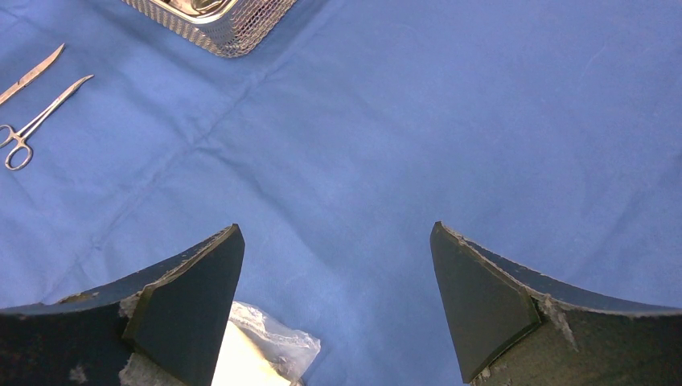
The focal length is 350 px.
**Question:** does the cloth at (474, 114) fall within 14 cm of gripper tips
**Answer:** No

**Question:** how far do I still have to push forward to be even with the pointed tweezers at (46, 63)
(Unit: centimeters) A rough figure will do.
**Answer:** Approximately 27 cm

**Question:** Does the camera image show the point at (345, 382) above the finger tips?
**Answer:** No

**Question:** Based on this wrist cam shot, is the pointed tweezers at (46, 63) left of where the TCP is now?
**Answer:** Yes

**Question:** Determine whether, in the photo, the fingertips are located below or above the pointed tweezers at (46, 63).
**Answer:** Below

